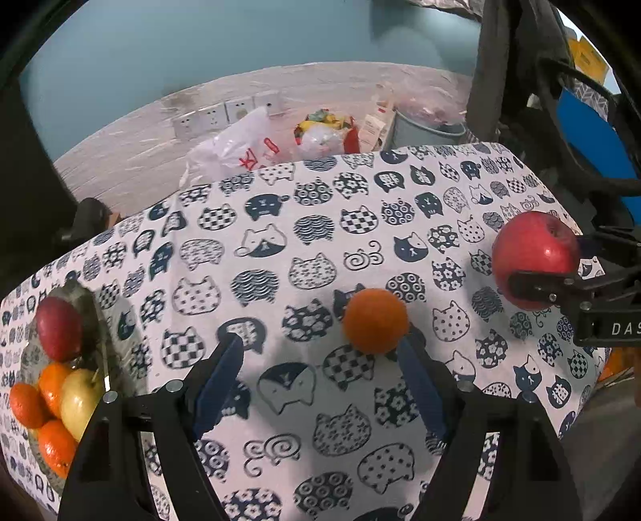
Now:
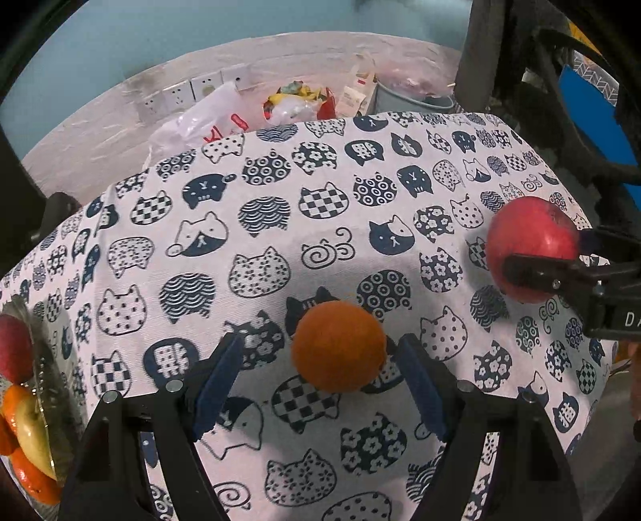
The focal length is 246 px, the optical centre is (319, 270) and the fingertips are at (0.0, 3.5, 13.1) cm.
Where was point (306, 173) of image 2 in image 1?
[345, 197]
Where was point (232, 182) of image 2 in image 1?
[286, 201]
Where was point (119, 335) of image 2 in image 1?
[193, 315]
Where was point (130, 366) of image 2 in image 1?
[204, 338]
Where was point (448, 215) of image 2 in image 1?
[455, 232]
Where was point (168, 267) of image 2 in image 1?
[237, 264]
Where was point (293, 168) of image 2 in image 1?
[335, 193]
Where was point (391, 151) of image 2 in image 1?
[410, 181]
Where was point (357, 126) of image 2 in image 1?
[383, 159]
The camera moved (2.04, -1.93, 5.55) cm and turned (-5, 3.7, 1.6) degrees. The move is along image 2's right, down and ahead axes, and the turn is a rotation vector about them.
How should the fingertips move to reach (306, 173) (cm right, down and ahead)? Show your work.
In image 1: (345, 197)
Lens distortion: too large to triangulate
Depth by eye ≈ 19.9 cm
Right of the camera ≈ -1.1 cm
Down from the camera ≈ -8.3 cm
From the fingertips = (right, down, depth) - fingertips = (-1.1, -8.3, 19.9) - (0.0, 3.5, 13.1) = (-1.1, -11.8, 6.8) cm
Between the fingers? no
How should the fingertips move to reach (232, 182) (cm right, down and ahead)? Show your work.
In image 1: (286, 201)
Lens distortion: too large to triangulate
Depth by eye ≈ 18.9 cm
Right of the camera ≈ -7.3 cm
Down from the camera ≈ -7.5 cm
From the fingertips = (right, down, depth) - fingertips = (-7.3, -7.5, 18.9) - (0.0, 3.5, 13.1) = (-7.3, -11.0, 5.8) cm
Between the fingers? no
